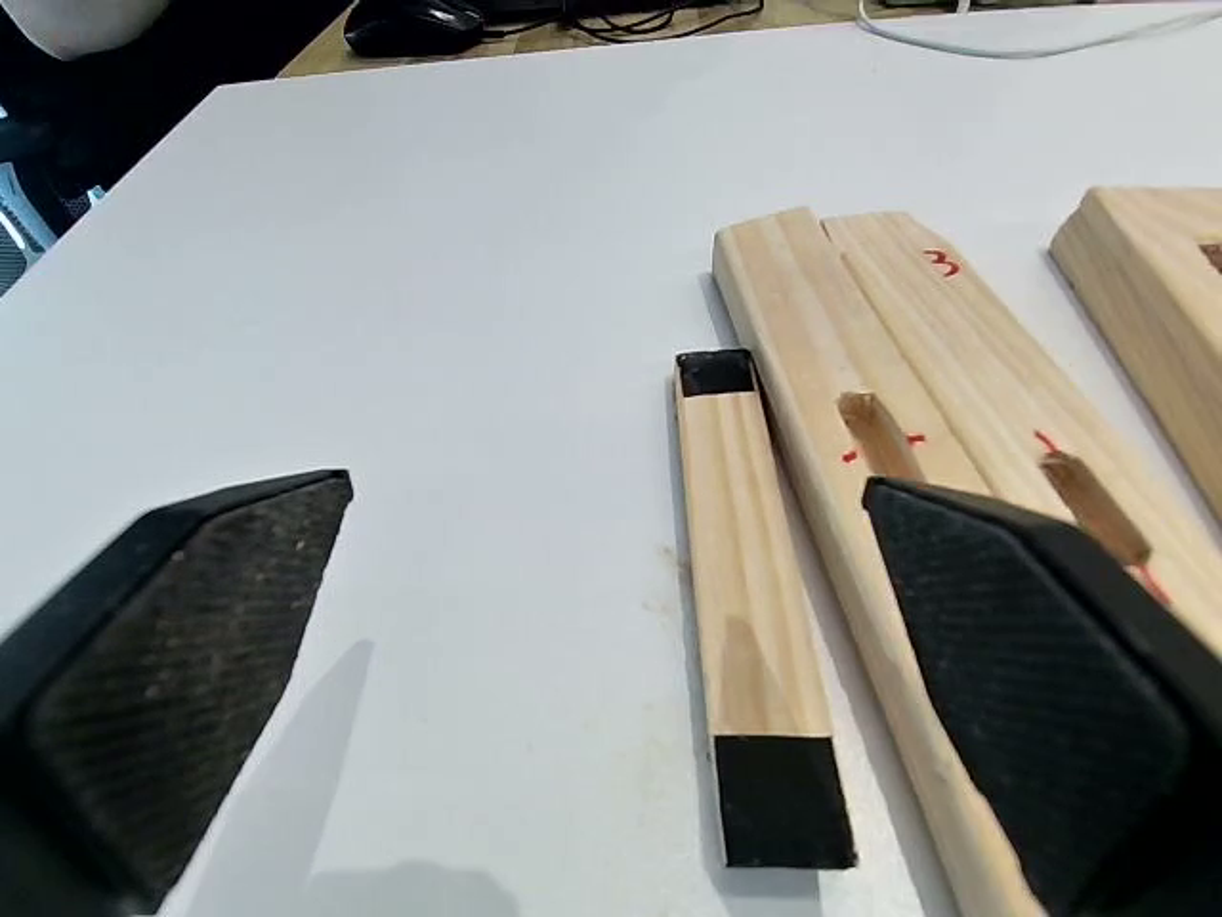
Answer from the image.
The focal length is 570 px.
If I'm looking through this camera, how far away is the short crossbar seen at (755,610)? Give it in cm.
13.6
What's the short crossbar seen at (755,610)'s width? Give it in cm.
2.7
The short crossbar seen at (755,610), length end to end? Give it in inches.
5.5
